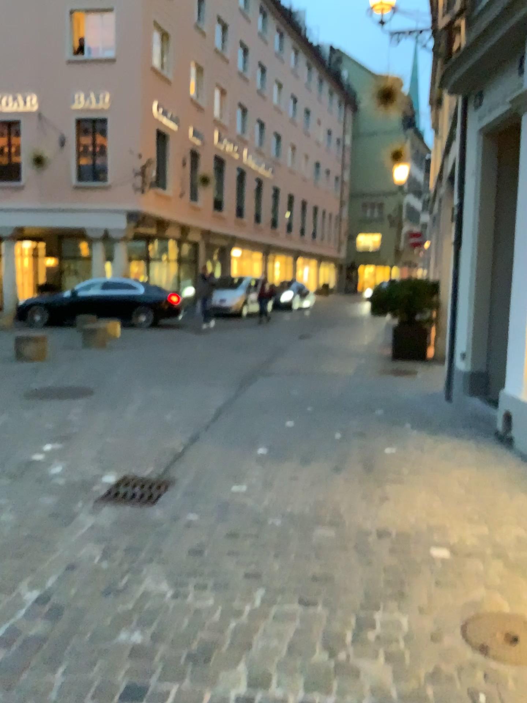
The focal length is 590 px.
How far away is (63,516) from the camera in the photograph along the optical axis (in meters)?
3.29

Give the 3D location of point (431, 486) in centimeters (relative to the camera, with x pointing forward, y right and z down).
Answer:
(380, 109, 92)

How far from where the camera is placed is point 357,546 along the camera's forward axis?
293 cm

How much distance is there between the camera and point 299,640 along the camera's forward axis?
2.13 meters

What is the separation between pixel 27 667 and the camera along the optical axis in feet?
6.54

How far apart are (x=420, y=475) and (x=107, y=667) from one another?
260cm

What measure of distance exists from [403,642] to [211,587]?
0.84 m

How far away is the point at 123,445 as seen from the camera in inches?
186

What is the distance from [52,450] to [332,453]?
6.99 ft

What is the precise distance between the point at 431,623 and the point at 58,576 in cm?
160

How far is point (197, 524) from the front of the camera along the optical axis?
3217 mm

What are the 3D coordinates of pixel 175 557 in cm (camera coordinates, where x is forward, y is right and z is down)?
(283, -42, 102)

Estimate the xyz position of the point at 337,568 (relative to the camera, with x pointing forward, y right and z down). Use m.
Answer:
(2.70, 0.34, 1.03)

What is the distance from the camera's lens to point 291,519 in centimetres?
328

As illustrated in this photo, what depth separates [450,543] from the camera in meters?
2.96

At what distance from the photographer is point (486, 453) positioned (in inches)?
179

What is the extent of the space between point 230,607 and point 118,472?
192 centimetres
